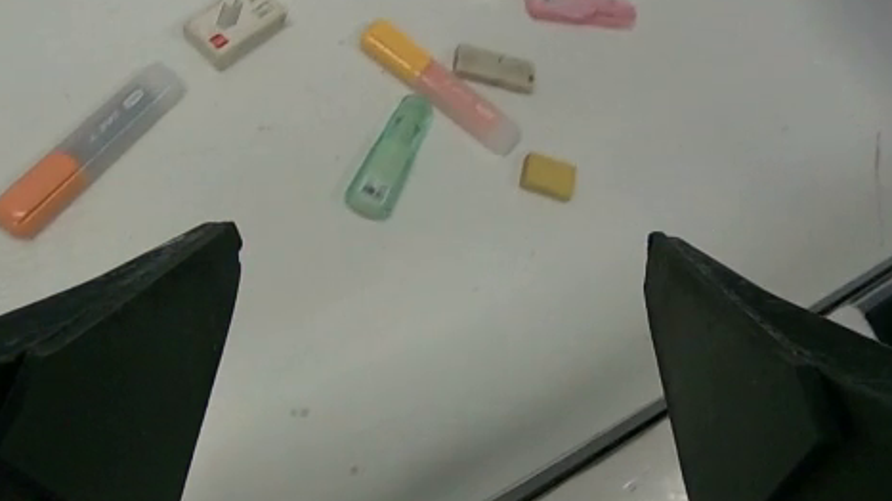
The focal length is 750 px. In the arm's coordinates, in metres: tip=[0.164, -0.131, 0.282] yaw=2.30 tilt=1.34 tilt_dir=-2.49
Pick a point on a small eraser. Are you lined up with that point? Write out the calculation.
Small eraser: at (241, 20)
Spot straight below the gripper: (279, 410)
Error right in the picture ≈ -0.050 m
Error up in the picture ≈ 0.215 m
Picture right, in the arm's axes = (cos(yaw), sin(yaw)) = (cos(2.30), sin(2.30)) = (-0.666, 0.746)
Picture up, in the arm's axes = (-sin(yaw), cos(yaw)) = (-0.746, -0.666)
Move = error right * picture right + error up * picture up = -0.050 * (-0.666, 0.746) + 0.215 * (-0.746, -0.666) = (-0.127, -0.180) m
New position = tip + move = (0.164, -0.131) + (-0.127, -0.180) = (0.037, -0.311) m
Length of the move = sqrt((-0.127)^2 + (-0.180)^2) = 0.220 m
Lined up (within 0.02 m)? 0.220 >= 0.02, so no
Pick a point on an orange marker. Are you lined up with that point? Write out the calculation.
Orange marker: at (37, 197)
Spot straight below the gripper: (279, 410)
Error right in the picture ≈ -0.131 m
Error up in the picture ≈ 0.090 m
Picture right, in the arm's axes = (cos(yaw), sin(yaw)) = (cos(2.30), sin(2.30)) = (-0.666, 0.746)
Picture up, in the arm's axes = (-sin(yaw), cos(yaw)) = (-0.746, -0.666)
Move = error right * picture right + error up * picture up = -0.131 * (-0.666, 0.746) + 0.090 * (-0.746, -0.666) = (0.020, -0.158) m
New position = tip + move = (0.164, -0.131) + (0.020, -0.158) = (0.184, -0.289) m
Length of the move = sqrt(0.020^2 + (-0.158)^2) = 0.159 m
Lined up (within 0.02 m)? 0.159 >= 0.02, so no
